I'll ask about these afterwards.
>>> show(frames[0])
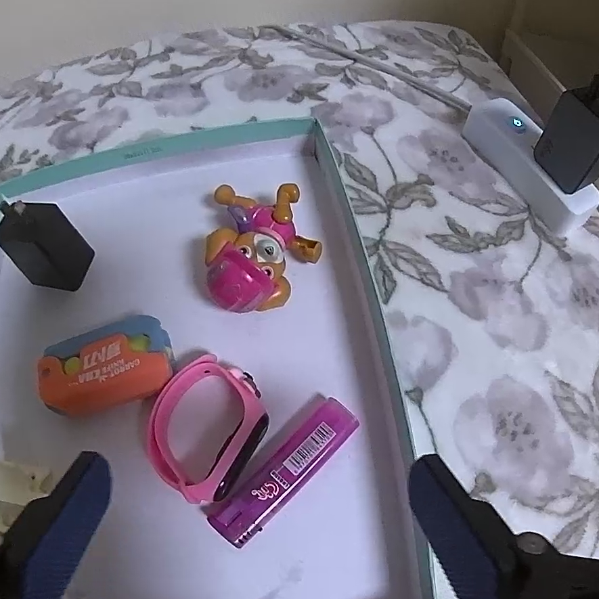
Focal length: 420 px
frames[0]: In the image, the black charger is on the left.
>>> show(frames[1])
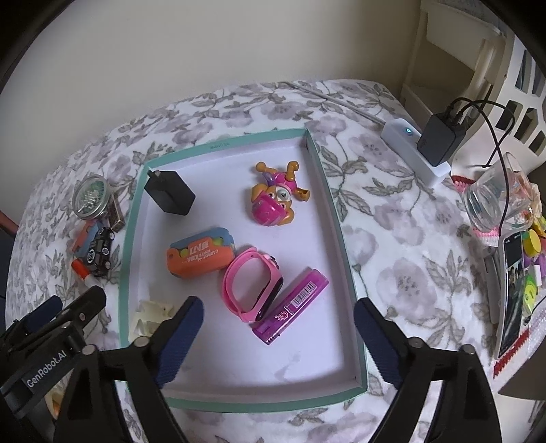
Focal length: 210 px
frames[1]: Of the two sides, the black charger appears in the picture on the left.
